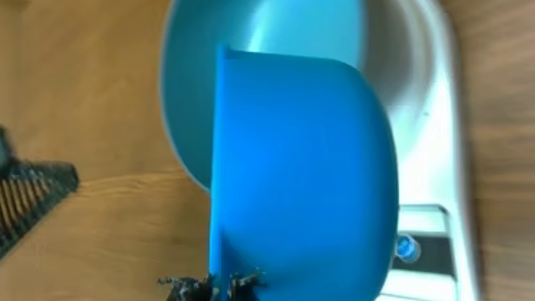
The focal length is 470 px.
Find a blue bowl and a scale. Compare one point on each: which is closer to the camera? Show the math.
Blue bowl: pixel (305, 157), depth: about 10.4 cm
Scale: pixel (411, 71), depth: about 25.3 cm
Comparison: 10.4 < 25.3
Answer: blue bowl
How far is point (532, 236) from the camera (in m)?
0.238
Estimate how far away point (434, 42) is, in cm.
26.0
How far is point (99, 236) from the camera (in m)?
0.615
